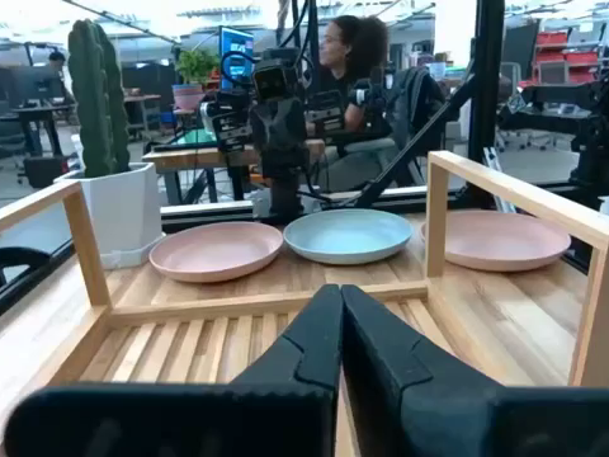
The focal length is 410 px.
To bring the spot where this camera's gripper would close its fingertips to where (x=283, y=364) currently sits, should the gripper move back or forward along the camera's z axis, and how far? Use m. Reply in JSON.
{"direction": "back", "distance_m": 0.046}

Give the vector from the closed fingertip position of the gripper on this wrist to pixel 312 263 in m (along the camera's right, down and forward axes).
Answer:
(0.001, 0.030, 0.482)

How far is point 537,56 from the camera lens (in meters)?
4.39

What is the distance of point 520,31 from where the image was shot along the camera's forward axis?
4248 mm

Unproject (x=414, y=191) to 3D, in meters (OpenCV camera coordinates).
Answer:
(0.217, -0.074, 0.815)

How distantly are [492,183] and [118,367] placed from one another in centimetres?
36.8

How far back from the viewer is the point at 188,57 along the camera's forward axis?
2.23 metres

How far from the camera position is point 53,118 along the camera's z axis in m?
4.28

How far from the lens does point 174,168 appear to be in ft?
5.50

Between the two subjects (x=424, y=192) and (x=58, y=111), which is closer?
(x=424, y=192)

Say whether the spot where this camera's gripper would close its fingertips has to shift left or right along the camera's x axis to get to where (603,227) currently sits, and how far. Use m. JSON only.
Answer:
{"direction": "right", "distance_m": 0.142}

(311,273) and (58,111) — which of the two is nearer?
(311,273)

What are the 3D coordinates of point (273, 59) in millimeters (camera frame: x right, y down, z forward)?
(-47, -254, 618)

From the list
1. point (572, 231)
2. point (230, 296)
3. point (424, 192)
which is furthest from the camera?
point (424, 192)

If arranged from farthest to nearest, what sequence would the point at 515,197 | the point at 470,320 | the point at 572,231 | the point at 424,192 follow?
1. the point at 424,192
2. the point at 470,320
3. the point at 515,197
4. the point at 572,231

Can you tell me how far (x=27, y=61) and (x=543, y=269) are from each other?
5271 mm

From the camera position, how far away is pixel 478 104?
702mm

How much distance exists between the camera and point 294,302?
458 millimetres

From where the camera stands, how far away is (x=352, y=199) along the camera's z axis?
0.77 meters

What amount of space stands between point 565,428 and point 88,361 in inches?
17.74

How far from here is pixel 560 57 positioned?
14.186 feet

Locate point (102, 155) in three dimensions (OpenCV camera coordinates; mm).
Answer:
(-290, -104, 587)

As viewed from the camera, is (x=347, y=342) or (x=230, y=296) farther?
(x=230, y=296)

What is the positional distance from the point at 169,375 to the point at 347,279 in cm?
25.2

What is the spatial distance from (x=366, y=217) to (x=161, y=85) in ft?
13.36

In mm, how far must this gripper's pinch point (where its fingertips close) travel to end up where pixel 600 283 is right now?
169

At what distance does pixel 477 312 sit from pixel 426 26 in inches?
158.54
